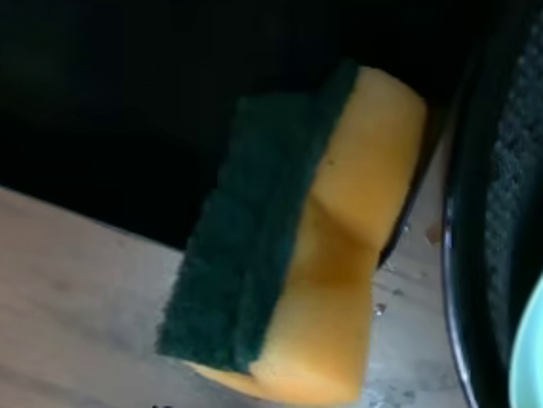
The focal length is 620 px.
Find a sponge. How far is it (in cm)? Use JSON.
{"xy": [269, 309], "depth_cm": 14.4}
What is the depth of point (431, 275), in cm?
22.2
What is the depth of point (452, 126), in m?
0.199
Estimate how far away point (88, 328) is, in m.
0.233
